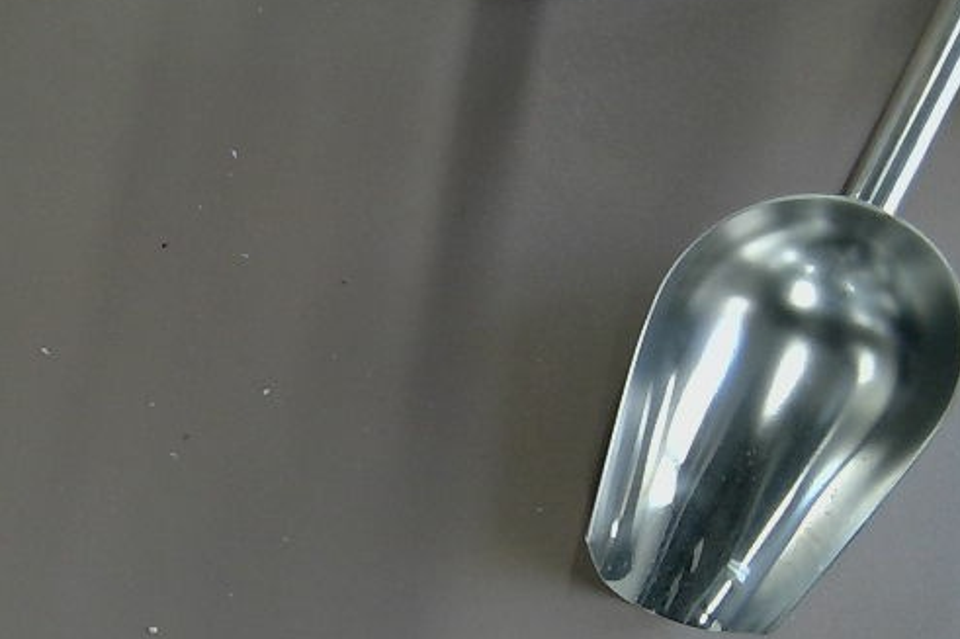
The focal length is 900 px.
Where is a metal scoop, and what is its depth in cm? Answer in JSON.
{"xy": [798, 366], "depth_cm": 29.6}
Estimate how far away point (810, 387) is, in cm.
29.5
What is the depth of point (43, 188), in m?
0.346
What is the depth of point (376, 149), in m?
0.339
